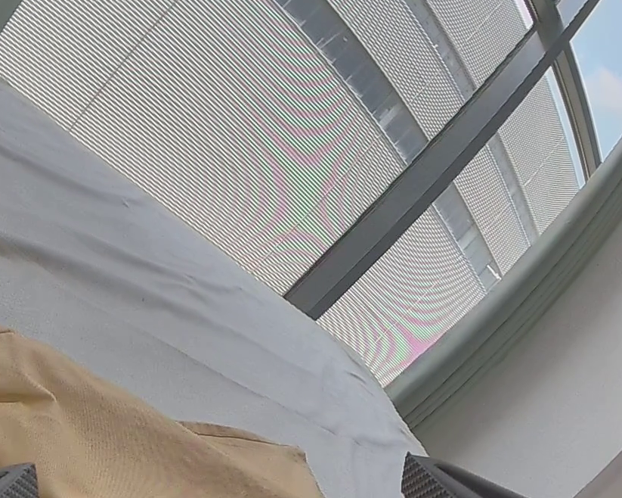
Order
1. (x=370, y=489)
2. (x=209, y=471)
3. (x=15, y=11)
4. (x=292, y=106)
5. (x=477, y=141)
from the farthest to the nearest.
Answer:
1. (x=477, y=141)
2. (x=292, y=106)
3. (x=15, y=11)
4. (x=370, y=489)
5. (x=209, y=471)

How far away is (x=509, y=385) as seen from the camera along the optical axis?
76.55 inches

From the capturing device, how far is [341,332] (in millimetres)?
1638

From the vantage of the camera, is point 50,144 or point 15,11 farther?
point 15,11

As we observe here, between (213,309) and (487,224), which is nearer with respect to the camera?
(213,309)

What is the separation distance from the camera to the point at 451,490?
7.7cm

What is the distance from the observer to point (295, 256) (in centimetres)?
153.2

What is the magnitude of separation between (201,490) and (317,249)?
4.376ft

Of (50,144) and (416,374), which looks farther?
(416,374)

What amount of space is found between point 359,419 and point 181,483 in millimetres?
729

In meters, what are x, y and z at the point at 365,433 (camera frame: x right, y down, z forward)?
(0.135, 0.407, 0.840)

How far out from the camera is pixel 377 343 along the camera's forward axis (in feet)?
5.82

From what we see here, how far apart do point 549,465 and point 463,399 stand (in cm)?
55.6

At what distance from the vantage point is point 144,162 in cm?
110.6

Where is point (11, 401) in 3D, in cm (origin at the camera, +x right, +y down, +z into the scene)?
(-15.0, 8.0, 15.3)

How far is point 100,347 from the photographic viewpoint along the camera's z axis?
33.5cm

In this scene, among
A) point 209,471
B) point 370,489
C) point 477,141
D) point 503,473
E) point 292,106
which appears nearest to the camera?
point 209,471

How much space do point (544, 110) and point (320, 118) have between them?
1125 millimetres

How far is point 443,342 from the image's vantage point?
6.130 ft

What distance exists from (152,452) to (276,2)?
1.23 m

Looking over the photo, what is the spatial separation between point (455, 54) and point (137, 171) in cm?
126.2

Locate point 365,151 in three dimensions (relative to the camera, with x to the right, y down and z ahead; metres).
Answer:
(0.207, -0.357, 1.462)

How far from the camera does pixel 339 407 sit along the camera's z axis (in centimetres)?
83.9
